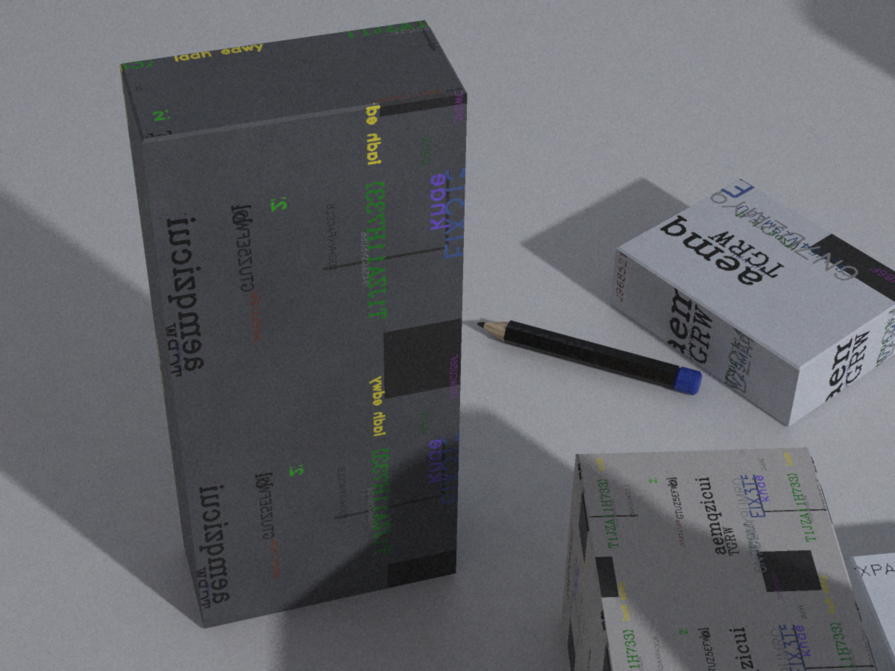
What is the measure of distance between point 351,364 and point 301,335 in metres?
0.020

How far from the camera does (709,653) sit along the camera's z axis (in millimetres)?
433

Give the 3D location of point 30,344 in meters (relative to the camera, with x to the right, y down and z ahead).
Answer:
(-0.155, 0.003, 0.630)

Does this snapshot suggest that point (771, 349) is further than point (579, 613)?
Yes

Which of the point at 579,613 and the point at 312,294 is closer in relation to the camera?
the point at 312,294

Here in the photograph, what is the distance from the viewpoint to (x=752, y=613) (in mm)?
443

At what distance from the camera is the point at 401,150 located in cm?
43.3

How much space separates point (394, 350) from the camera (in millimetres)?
477

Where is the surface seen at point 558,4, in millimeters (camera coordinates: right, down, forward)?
(54, -161, 823)

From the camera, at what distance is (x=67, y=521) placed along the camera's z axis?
0.564 metres

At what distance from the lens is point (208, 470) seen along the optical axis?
486 millimetres

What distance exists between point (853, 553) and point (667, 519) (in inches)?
4.61

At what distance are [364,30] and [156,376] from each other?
0.212 meters

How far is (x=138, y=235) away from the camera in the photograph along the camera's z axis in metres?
0.681

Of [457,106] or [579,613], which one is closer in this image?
[457,106]

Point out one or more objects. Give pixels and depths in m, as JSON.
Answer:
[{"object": "pencil", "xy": [597, 356], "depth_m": 0.618}]

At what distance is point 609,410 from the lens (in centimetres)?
60.7

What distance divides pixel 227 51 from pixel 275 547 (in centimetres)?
15.7
